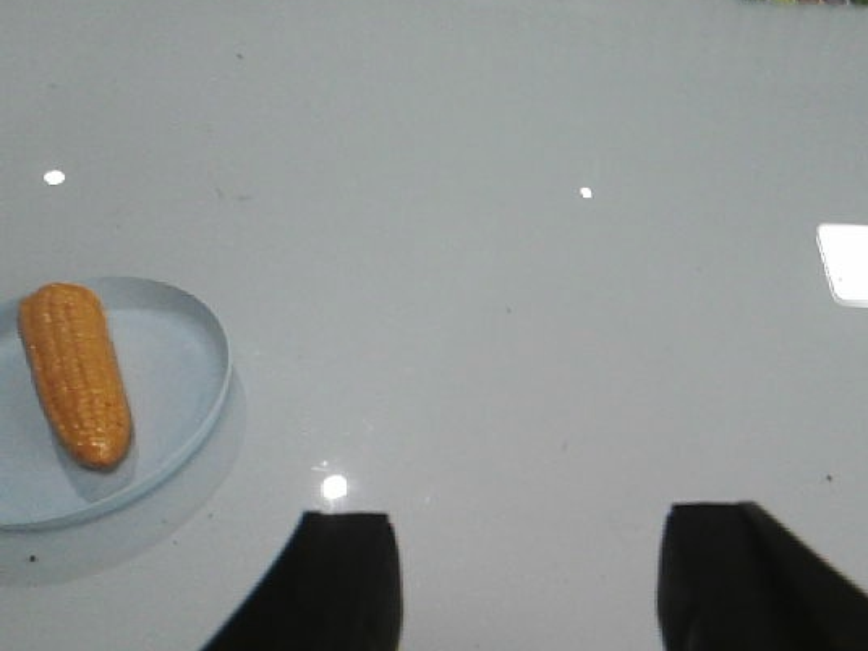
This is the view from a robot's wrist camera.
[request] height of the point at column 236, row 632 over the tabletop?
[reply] Approximately 29.9cm.
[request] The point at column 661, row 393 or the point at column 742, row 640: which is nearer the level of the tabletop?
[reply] The point at column 661, row 393.
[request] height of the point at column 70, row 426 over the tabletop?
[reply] Approximately 3.0cm.
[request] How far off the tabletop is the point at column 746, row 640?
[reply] Approximately 29.7cm.
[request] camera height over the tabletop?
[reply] Approximately 38.3cm.
